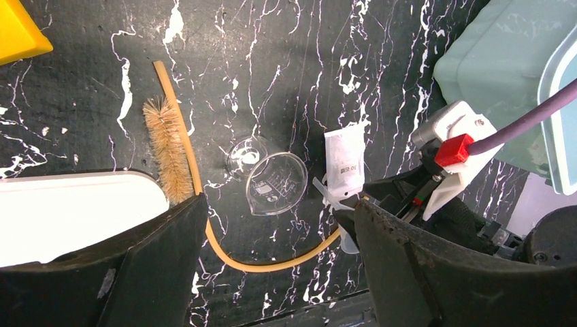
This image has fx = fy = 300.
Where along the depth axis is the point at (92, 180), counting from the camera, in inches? Depth: 9.4 in.
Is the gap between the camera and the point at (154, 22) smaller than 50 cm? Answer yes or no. yes
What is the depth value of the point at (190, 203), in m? Depth: 0.129 m.
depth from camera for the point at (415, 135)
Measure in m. 0.205 m, roughly.
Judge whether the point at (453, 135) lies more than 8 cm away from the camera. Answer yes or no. yes
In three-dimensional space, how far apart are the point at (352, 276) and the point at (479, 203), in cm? It comes to 30.9 cm.
